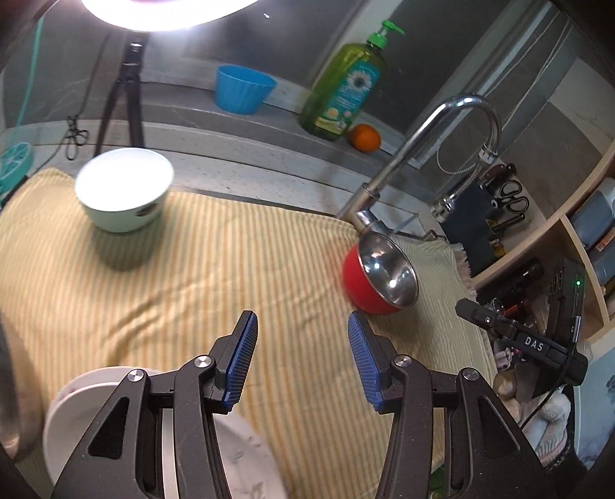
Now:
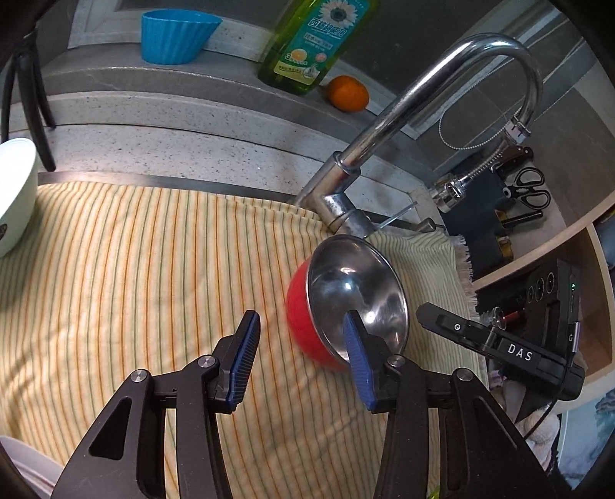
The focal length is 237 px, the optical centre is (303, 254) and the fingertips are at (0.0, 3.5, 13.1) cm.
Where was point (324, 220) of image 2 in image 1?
[358, 229]
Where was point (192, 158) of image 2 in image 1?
[260, 185]
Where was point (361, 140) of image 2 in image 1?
[381, 173]
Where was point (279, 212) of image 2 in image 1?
[329, 222]
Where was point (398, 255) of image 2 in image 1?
[409, 255]
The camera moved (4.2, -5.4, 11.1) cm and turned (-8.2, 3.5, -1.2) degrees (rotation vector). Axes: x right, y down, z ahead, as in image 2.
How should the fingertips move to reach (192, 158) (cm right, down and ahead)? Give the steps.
Match in image 1: (260, 185)
Lens distortion: too large to triangulate
Estimated depth ≈ 24.2 cm
Right of the camera ≈ -13.2 cm
Down from the camera ≈ -11.4 cm
From the fingertips = (right, down, depth) - fingertips = (-13.2, -11.4, 24.2) - (0.0, 3.5, 13.1) = (-13.2, -14.9, 11.1) cm
Between the fingers? no
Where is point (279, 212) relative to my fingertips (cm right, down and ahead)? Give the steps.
Match in image 1: (329, 222)
Lens distortion: small
With the camera's turn undone = (329, 222) rotated by (8.2, -3.5, 1.2) degrees = (316, 187)
Shift in x = 316 - 279 = 37 px
Pixels from centre = 316 - 303 = 13 px
Depth = (focal length * move right - pixels from centre * move ahead) / shift = (237 * 4.2 - 13 * 11.1) / 37 = (995.4 - 144.3) / 37 = 851.1 / 37 = 23.0 cm
Right of the camera = (x - centre x) * depth / focal length = (279 - 303) * 23.0 / 237 = -2.3 cm
Down from the camera = (y - centre y) * depth / focal length = (212 - 254) * 23.0 / 237 = -4.1 cm
From the fingertips = (right, down, depth) - fingertips = (-2.3, -4.1, 23.0) - (0.0, 3.5, 13.1) = (-2.3, -7.6, 9.9) cm
Between the fingers? no
